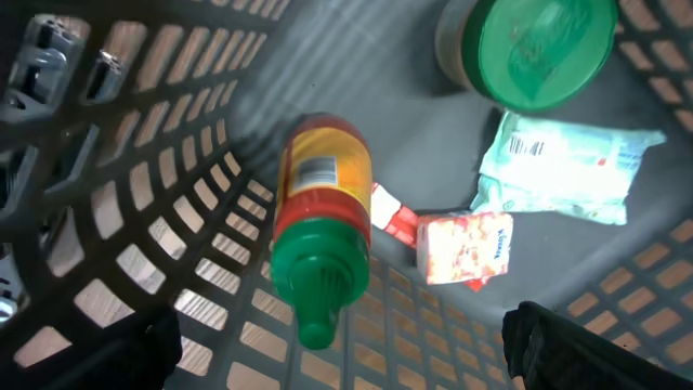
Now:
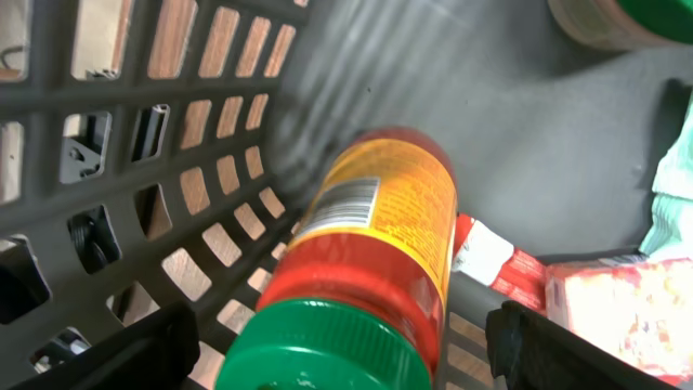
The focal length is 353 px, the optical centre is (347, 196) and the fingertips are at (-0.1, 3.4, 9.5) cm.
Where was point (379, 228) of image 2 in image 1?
[343, 186]
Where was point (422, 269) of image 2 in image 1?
[365, 209]
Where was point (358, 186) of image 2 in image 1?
[324, 161]
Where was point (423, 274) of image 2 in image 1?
[365, 212]
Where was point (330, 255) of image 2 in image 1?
[322, 199]
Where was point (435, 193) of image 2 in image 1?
[364, 167]
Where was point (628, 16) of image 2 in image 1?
[467, 77]
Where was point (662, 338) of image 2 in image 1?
[474, 258]
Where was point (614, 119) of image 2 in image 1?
[463, 127]
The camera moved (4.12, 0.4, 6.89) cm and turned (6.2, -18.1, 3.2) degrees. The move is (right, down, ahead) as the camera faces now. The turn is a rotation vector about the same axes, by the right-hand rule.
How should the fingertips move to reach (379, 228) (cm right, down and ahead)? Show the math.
Match in image 1: (343, 186)
Lens distortion: small
With the camera's turn undone = (343, 186) rotated by (-6.2, 18.1, -3.2) degrees = (459, 222)
Parallax in x = 459 - 379 = 80 px
Pixels from centre = 459 - 347 = 112 px
Depth = (focal length × move right - pixels from centre × move ahead) / parallax = (353 × 4.12 - 112 × 6.89) / 80 = (1454.36 - 771.68) / 80 = 682.68 / 80 = 8.5 cm
Right of the camera = (x - centre x) × depth / focal length = (379 - 347) × 8.5 / 353 = 0.8 cm
Down from the camera = (y - centre y) × depth / focal length = (228 - 196) × 8.5 / 353 = 0.8 cm
From the fingertips = (right, down, depth) - fingertips = (0.8, 0.8, 8.5) - (-0.1, 3.4, 9.5) = (0.9, -2.6, -1.0) cm
Would the fingertips close on that exact spot? no
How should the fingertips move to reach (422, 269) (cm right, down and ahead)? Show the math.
Match in image 1: (365, 209)
Lens distortion: small
With the camera's turn undone = (365, 209) rotated by (-6.2, 18.1, -3.2) degrees = (485, 246)
Parallax in x = 485 - 422 = 63 px
Pixels from centre = 485 - 347 = 138 px
Depth = (focal length × move right - pixels from centre × move ahead) / parallax = (353 × 4.12 - 138 × 6.89) / 63 = (1454.36 - 950.82) / 63 = 503.54 / 63 = 8.0 cm
Right of the camera = (x - centre x) × depth / focal length = (422 - 347) × 8.0 / 353 = 1.7 cm
Down from the camera = (y - centre y) × depth / focal length = (269 - 196) × 8.0 / 353 = 1.7 cm
From the fingertips = (right, down, depth) - fingertips = (1.7, 1.7, 8.0) - (-0.1, 3.4, 9.5) = (1.8, -1.7, -1.5) cm
Would the fingertips close on that exact spot? no
